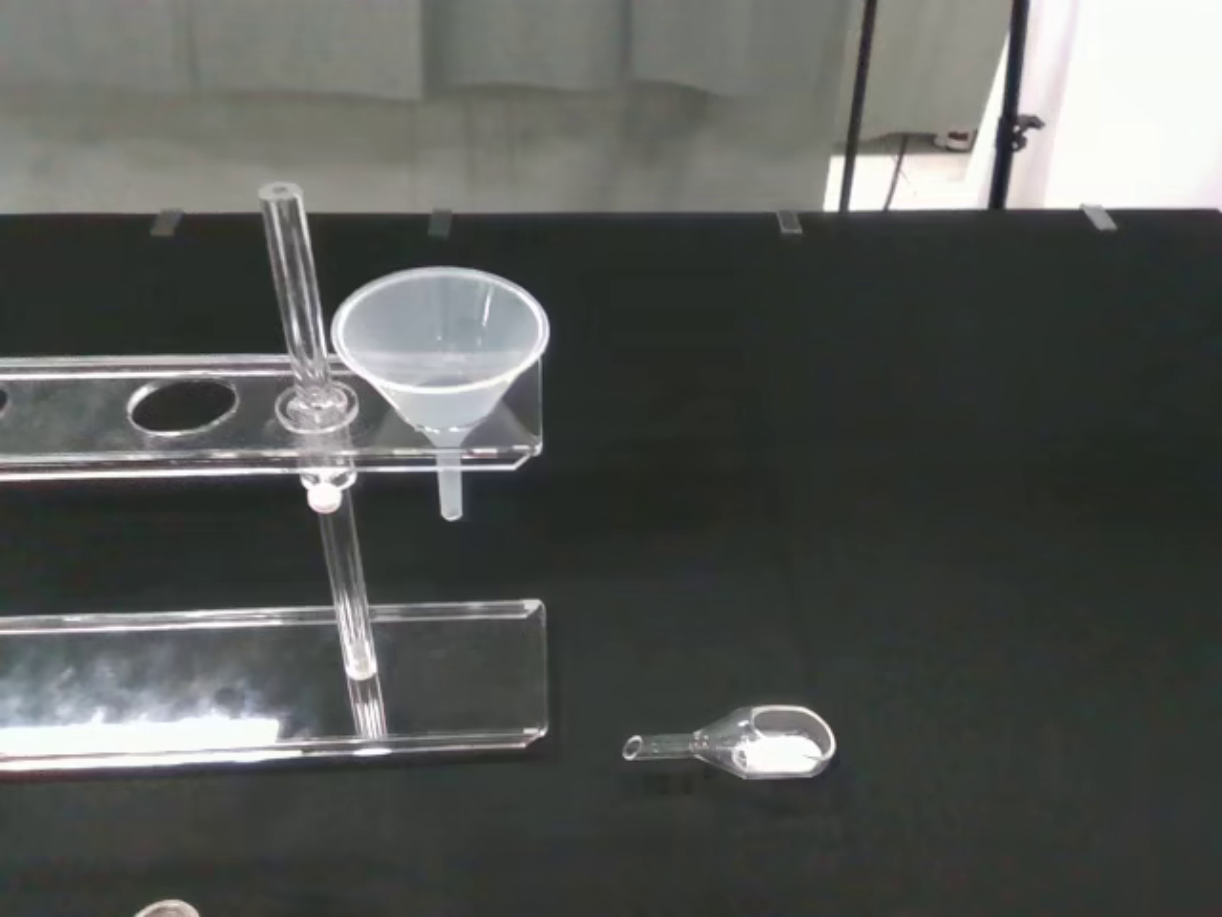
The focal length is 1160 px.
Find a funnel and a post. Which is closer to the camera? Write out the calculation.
Funnel: at (442, 354), depth ≈ 53.3 cm
Post: at (308, 308), depth ≈ 48.4 cm
Comparison: 48.4 < 53.3
Closer: post
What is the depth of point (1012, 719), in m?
0.623
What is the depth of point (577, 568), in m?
0.703
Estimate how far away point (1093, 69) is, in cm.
131.7
